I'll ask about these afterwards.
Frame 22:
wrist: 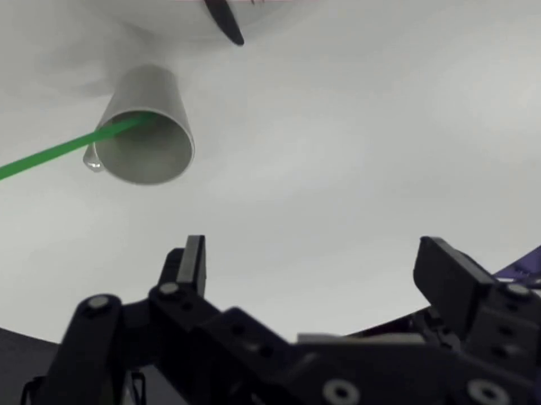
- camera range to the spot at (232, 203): 54.9 centimeters
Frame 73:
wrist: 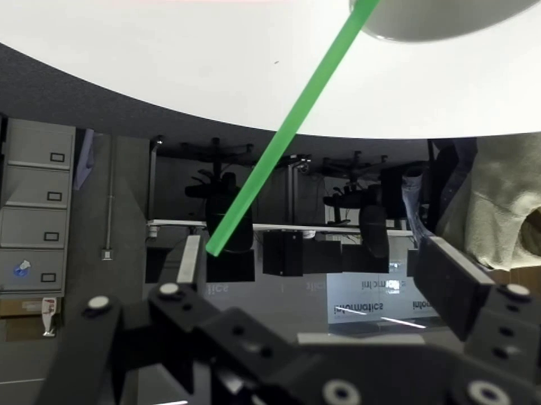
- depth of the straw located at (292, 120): 18.3 centimeters
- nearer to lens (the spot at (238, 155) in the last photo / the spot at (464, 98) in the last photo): The spot at (464, 98) in the last photo
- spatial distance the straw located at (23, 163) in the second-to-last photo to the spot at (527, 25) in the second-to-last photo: 48.9 centimeters
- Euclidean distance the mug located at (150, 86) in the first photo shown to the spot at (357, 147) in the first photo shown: 27.9 centimeters
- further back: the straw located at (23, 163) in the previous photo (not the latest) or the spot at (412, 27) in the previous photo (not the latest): The spot at (412, 27) in the previous photo (not the latest)
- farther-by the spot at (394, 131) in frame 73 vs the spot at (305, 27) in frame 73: 34.6 centimeters
